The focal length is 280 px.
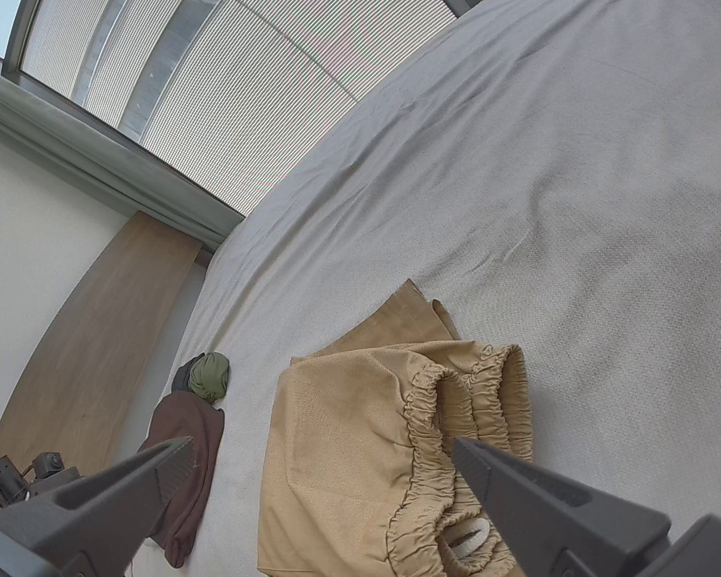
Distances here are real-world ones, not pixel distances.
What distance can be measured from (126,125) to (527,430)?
5.545 feet

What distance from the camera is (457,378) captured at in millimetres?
160

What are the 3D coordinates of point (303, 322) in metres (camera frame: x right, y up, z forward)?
(-0.082, -0.049, 0.399)

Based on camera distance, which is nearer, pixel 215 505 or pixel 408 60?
pixel 215 505

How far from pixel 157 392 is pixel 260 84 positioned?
4.269ft

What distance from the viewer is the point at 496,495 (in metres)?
0.064

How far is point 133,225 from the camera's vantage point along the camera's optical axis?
107.2 cm

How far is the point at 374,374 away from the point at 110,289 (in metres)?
1.197

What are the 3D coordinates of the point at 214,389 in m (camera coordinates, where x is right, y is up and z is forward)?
(-0.277, -0.194, 0.470)

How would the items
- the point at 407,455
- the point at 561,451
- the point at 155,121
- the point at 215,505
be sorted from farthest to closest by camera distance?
1. the point at 155,121
2. the point at 215,505
3. the point at 407,455
4. the point at 561,451

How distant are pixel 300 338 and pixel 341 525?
0.878 feet

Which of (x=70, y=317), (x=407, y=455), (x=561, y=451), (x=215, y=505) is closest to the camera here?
(x=561, y=451)

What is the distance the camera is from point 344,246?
0.427 metres

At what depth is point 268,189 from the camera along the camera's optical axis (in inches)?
50.91

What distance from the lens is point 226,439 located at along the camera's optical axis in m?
0.389

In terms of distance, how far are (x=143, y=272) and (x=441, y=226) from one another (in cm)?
125.5

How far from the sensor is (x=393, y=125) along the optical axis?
0.557 metres

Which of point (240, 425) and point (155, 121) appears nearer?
point (240, 425)

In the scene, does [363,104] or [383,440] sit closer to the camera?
[383,440]

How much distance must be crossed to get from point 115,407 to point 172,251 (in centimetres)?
78.7

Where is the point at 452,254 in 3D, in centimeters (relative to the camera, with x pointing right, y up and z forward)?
(9.0, 3.4, 27.1)

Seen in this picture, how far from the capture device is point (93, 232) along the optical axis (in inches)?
37.08

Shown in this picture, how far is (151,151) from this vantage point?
1.050m
